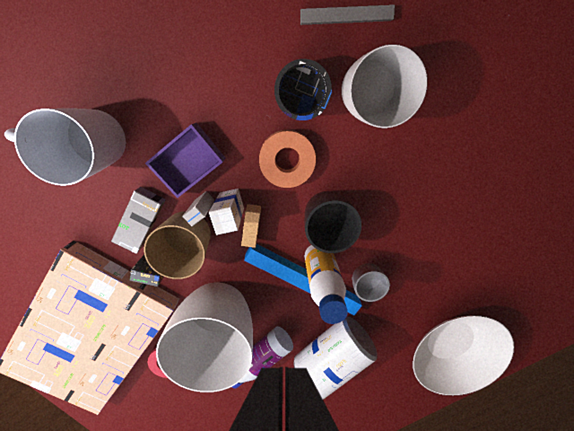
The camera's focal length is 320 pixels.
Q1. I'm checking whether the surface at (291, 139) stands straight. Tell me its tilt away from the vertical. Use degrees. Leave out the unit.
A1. 90

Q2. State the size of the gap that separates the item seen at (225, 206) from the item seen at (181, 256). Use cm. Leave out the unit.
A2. 2.7

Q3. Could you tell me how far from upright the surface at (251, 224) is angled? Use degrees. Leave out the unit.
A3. 90

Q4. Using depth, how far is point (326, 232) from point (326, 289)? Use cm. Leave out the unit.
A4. 10.9

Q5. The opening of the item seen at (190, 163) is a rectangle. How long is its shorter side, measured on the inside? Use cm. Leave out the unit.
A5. 5.0

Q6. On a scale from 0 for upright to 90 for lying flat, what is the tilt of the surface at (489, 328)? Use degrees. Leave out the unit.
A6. 47

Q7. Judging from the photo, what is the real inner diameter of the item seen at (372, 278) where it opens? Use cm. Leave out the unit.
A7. 4.5

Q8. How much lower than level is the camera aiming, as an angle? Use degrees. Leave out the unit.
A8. 69

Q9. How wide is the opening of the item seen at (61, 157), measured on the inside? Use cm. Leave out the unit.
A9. 7.4

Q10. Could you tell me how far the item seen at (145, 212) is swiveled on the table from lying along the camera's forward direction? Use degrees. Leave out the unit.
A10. 36

